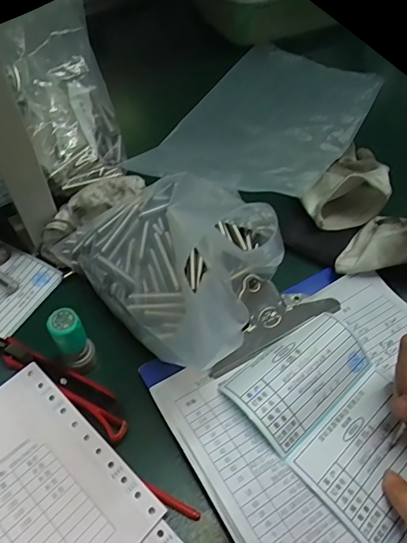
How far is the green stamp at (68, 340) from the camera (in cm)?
30.3
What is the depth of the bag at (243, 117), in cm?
50.7
